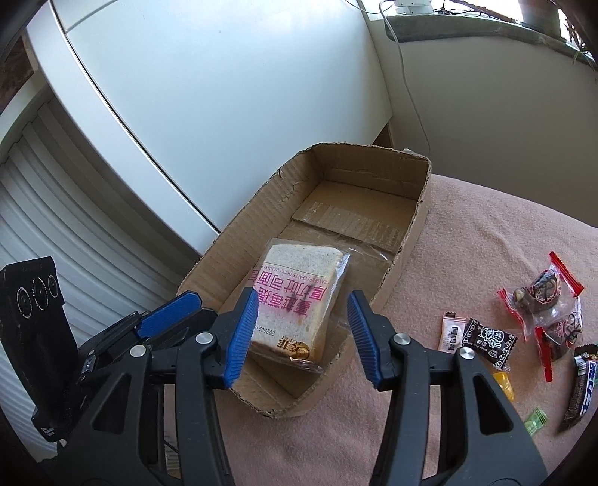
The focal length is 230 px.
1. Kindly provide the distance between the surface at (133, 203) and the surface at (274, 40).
13.4 inches
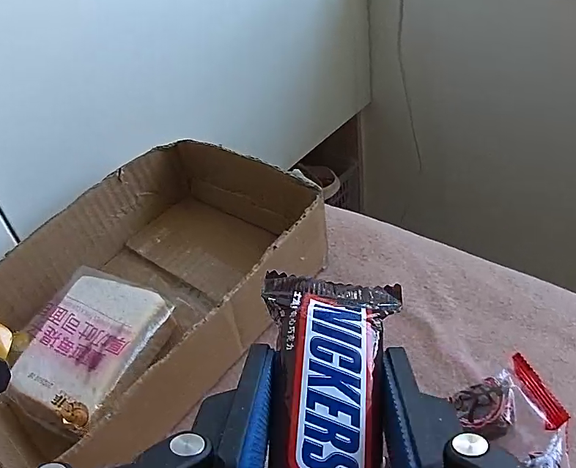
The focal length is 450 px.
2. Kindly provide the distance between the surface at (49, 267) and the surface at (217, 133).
10.5 inches
